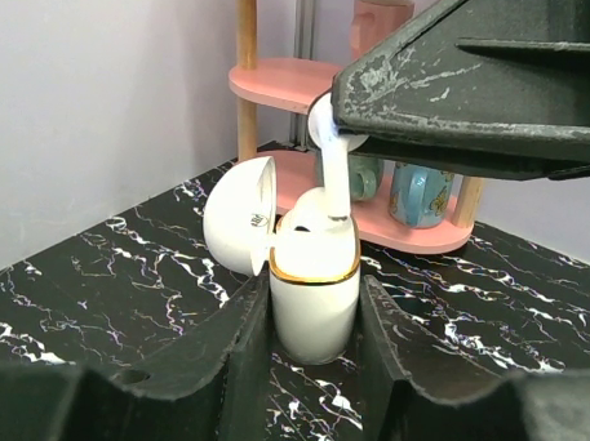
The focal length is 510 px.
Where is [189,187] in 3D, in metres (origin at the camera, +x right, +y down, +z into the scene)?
(-0.175, -0.055, 0.846)

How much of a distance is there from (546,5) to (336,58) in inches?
33.01

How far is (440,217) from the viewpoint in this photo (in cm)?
72.3

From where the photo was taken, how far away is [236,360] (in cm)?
8.5

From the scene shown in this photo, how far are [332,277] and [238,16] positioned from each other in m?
0.672

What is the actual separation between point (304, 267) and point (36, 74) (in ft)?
1.950

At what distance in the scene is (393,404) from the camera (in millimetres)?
69

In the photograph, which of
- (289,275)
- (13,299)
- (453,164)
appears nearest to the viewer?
(289,275)

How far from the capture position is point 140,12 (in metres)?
0.669

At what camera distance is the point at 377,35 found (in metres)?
0.682

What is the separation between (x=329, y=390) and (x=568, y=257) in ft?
1.460

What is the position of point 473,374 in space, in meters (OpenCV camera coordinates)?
(0.028, 0.024, 0.076)

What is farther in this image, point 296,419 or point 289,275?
point 296,419

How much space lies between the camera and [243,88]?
0.697 meters

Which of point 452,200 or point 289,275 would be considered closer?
point 289,275

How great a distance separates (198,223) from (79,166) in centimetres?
18.0

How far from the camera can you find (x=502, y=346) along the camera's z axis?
57.8 centimetres

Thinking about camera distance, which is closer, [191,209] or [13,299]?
[13,299]

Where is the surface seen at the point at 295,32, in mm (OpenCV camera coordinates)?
(1, -346, 927)

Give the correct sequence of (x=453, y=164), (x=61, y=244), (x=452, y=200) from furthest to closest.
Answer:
(x=452, y=200) > (x=61, y=244) > (x=453, y=164)

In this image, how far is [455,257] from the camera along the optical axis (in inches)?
28.20

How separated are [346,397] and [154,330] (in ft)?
0.755

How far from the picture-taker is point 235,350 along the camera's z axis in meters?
0.089
